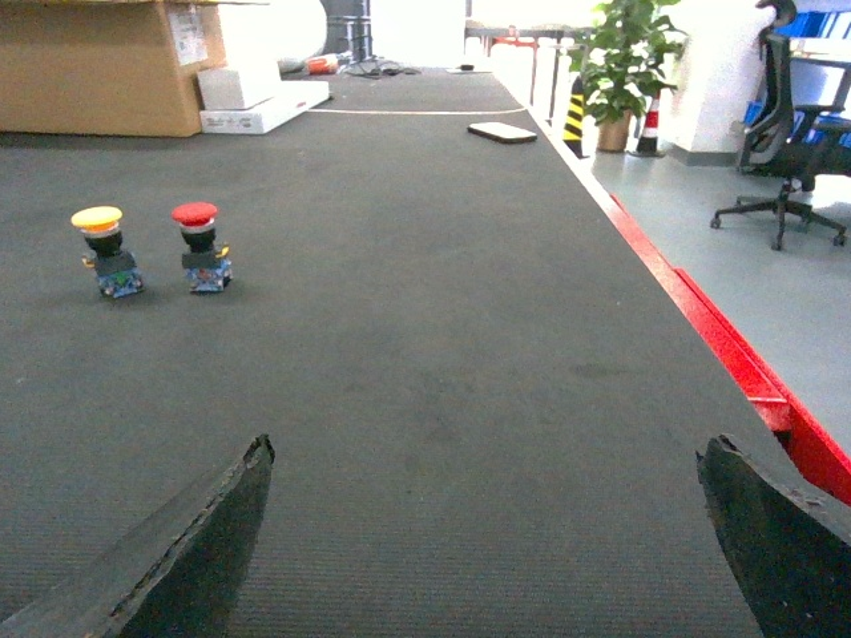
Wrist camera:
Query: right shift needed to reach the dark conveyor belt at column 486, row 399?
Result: yes
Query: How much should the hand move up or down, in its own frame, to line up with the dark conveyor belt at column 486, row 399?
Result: down: 0.159 m
